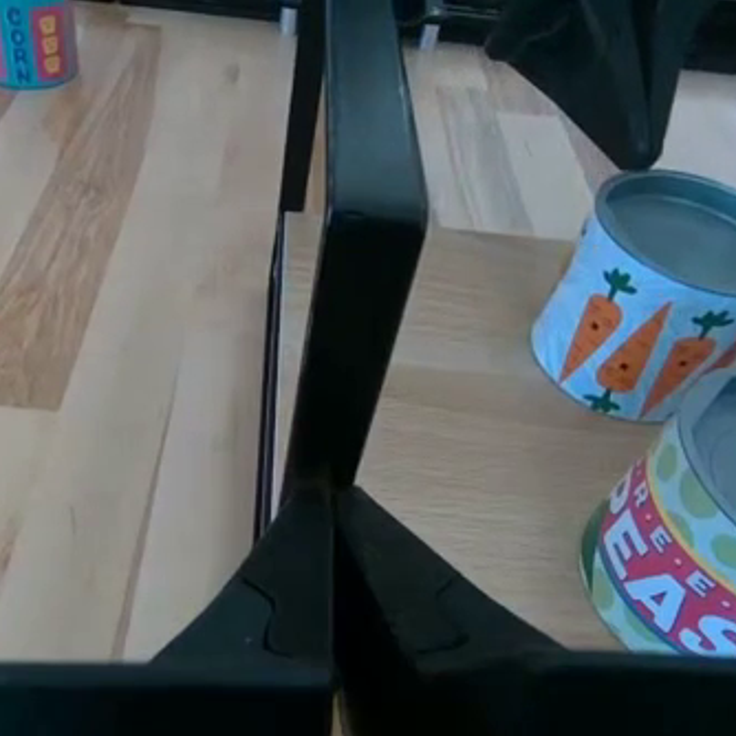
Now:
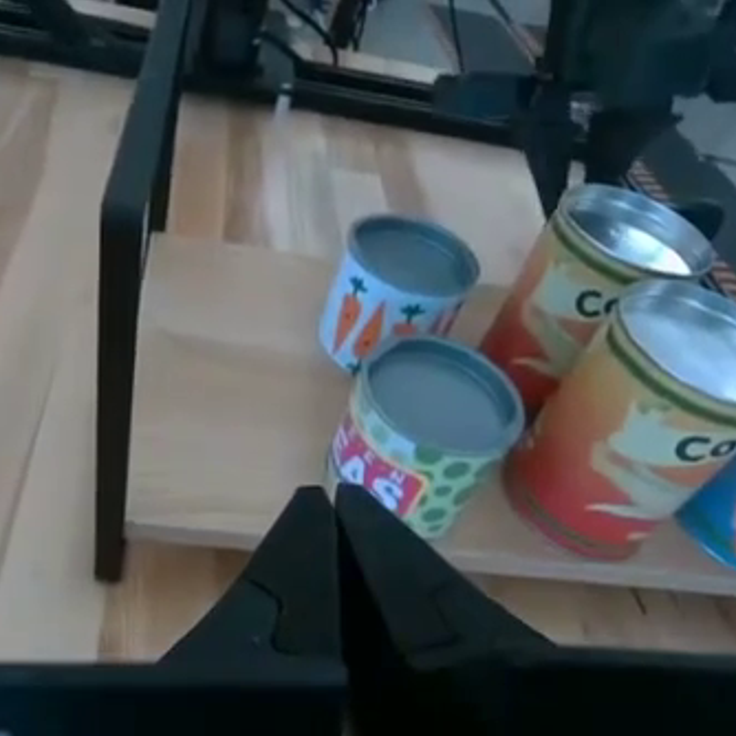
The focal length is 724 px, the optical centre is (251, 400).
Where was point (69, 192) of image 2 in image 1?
[182, 158]
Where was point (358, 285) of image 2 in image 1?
[619, 282]
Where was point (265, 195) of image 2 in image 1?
[420, 150]
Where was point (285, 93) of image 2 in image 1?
[432, 22]
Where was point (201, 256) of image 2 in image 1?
hidden
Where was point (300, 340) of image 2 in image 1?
[509, 351]
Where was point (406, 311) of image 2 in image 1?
[703, 321]
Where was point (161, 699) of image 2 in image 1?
on the gripper
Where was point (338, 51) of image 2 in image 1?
out of view
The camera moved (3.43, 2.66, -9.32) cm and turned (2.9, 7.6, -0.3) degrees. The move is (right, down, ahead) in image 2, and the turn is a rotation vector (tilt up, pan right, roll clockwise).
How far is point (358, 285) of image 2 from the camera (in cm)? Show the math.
Match in image 1: (619, 282)
Lens distortion: small
Without the rotation = (619, 282) rotated by (-2.9, -7.6, 0.3) degrees = (504, 326)
Shift in x = 504 - 358 = 146 px
Pixels from centre = 504 - 251 = 253 px
Depth = (focal length * move right - pixels from centre * move ahead) / shift = (724 * 3.43 - 253 * (-9.32)) / 146 = (2483.32 - (-2357.96)) / 146 = 4841.28 / 146 = 33.2 cm
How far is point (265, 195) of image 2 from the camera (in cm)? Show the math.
Match in image 1: (420, 150)
Lens distortion: small
Without the rotation = (420, 150) rotated by (-2.9, -7.6, 0.3) degrees = (321, 196)
Shift in x = 321 - 265 = 56 px
Pixels from centre = 321 - 251 = 70 px
Depth = (focal length * move right - pixels from centre * move ahead) / shift = (724 * 3.43 - 70 * (-9.32)) / 56 = (2483.32 - (-652.4)) / 56 = 3135.72 / 56 = 56.0 cm
